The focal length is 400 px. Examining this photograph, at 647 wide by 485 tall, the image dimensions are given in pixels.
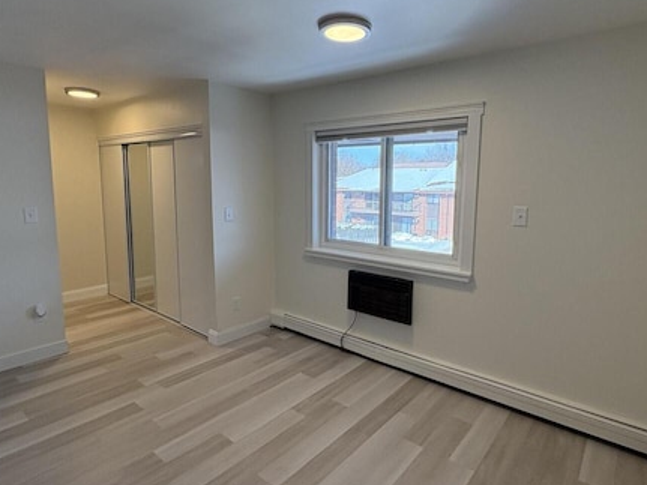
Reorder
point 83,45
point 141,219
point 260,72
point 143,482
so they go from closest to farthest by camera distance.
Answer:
point 143,482 < point 83,45 < point 260,72 < point 141,219

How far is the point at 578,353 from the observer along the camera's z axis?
229 cm

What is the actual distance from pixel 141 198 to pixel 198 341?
1.76m

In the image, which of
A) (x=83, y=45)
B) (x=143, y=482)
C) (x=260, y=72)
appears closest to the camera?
(x=143, y=482)

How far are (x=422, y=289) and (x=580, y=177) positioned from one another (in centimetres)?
125

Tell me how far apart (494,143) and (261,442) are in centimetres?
223

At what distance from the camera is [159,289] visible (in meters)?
4.24

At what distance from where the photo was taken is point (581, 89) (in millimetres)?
2127

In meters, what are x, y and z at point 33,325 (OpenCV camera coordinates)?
(-2.23, 0.63, 3.23)

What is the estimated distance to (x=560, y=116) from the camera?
221cm

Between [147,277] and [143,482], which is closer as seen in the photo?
[143,482]

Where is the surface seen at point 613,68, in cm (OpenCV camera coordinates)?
(151, -91, 202)

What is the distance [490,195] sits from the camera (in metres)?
2.53

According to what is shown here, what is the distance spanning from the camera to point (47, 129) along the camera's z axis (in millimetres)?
3126

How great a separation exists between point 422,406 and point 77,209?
4.20 metres

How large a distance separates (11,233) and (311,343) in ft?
8.05

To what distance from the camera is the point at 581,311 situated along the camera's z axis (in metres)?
2.26

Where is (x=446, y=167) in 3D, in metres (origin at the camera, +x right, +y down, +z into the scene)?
(0.87, -0.53, 2.80)

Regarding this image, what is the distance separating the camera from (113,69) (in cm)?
294

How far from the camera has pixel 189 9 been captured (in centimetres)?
191

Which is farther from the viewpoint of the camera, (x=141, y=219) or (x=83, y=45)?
(x=141, y=219)

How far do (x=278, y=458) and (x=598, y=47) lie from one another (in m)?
2.73
